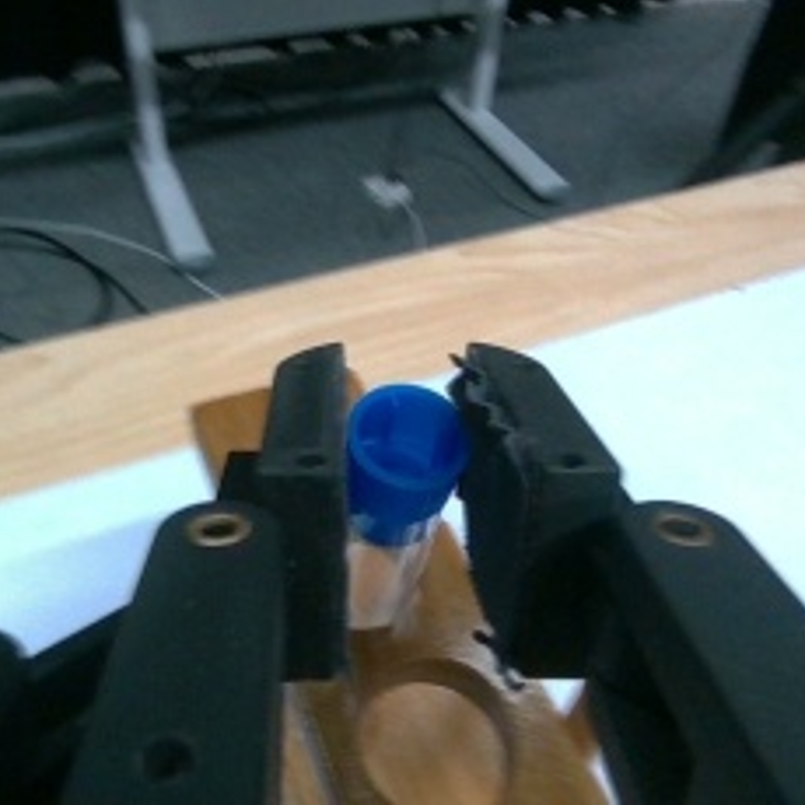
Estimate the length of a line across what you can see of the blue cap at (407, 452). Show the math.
True size ≈ 1.9 cm
Endpoints: (407, 386), (407, 540)
Apparent size = 540 − 386 = 154 px
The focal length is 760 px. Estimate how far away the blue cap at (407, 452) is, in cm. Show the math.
Depth = focal length × true size / apparent size = 760 × 1.9 / 154 = 9.4 cm
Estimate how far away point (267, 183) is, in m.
1.57
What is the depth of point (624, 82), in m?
1.96
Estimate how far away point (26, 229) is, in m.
1.45
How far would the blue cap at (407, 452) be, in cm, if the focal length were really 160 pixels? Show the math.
Depth = focal length × true size / apparent size = 160 × 1.9 / 154 = 2.0 cm
